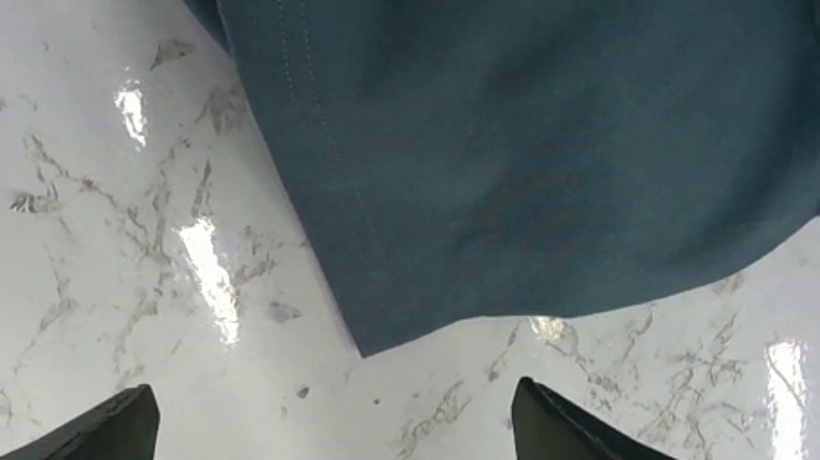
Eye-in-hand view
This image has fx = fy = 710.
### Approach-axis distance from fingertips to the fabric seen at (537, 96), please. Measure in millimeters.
Around 104 mm.

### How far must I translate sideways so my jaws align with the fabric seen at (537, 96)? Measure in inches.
2.4 in right.

